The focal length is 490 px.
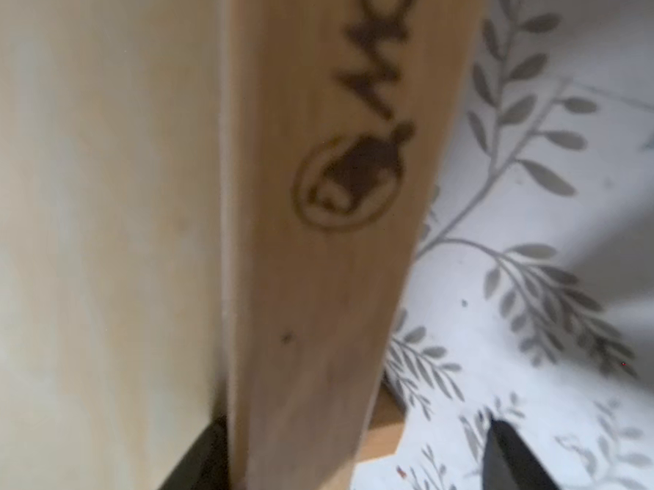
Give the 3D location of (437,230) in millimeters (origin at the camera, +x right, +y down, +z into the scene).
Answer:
(25, -4, 110)

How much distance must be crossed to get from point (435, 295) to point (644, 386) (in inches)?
1.81

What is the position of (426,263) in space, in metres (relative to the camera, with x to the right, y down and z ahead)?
(0.024, 0.004, 0.118)

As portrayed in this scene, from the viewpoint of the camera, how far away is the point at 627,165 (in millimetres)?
72

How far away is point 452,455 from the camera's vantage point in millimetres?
141

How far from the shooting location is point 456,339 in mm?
120

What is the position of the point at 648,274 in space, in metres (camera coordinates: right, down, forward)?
(0.052, 0.004, 0.077)

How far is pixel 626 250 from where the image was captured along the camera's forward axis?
78 mm

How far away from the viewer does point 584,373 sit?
9.5 centimetres

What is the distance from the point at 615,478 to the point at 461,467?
0.046 m

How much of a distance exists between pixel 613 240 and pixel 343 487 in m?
0.066

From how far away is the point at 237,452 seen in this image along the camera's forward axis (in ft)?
0.267

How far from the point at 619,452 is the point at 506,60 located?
0.237 feet

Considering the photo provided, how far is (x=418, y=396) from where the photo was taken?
0.142 meters

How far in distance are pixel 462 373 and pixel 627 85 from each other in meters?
0.076

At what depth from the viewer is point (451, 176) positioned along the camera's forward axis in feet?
0.330

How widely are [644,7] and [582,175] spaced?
26mm

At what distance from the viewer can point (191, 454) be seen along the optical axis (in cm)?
9.1
